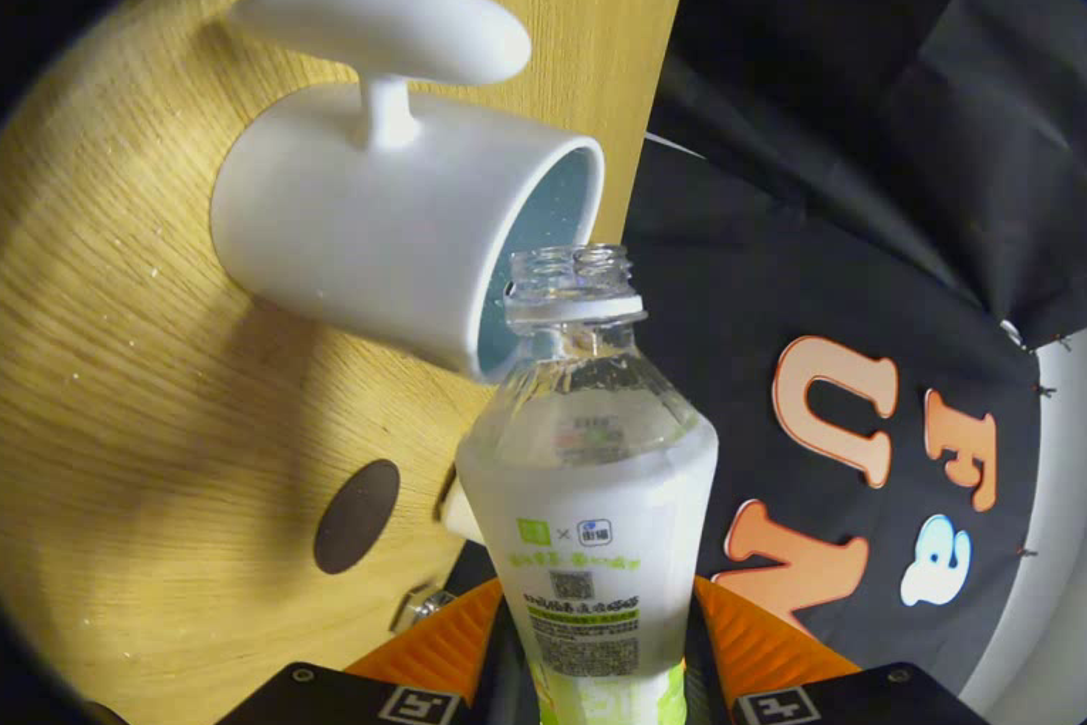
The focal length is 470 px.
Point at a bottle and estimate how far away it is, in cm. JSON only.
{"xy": [586, 451], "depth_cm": 8.4}
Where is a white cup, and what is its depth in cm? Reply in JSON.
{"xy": [384, 192], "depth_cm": 6.8}
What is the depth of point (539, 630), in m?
0.099
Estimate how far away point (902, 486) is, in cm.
78.1
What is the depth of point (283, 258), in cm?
7.7
